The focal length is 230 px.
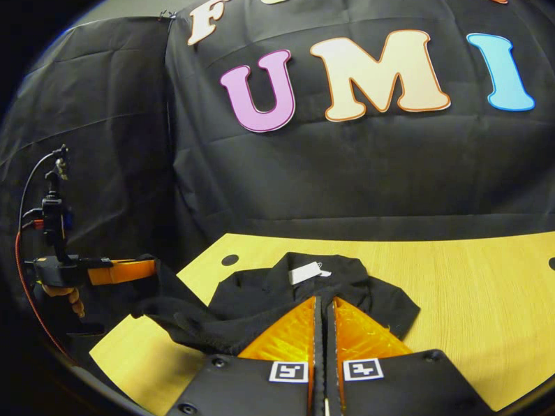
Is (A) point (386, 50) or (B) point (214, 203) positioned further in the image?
(B) point (214, 203)

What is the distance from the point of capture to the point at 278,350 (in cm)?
8.1

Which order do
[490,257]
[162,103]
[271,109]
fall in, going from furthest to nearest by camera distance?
[162,103] → [271,109] → [490,257]

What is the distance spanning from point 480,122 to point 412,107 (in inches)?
8.03

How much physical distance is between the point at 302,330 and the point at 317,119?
0.67m

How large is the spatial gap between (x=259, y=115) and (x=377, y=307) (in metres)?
0.72

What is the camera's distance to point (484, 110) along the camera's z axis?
371 millimetres

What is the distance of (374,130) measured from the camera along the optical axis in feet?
1.87

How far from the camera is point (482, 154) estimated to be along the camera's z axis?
1.410 feet

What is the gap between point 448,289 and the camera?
29.4cm

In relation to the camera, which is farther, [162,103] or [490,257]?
[162,103]

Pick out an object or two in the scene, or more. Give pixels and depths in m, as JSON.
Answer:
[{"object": "table", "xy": [491, 294], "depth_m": 0.231}, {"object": "garment", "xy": [267, 294], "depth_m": 0.453}]

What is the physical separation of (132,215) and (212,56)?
75.5cm

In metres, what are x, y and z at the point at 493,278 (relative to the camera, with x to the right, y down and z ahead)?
(0.385, 0.145, 0.259)

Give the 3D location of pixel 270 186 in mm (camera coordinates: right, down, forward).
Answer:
(-26, -92, 831)

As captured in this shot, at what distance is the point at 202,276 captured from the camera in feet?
1.96

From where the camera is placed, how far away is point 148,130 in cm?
80.8

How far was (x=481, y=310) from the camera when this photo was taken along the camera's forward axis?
0.713 ft
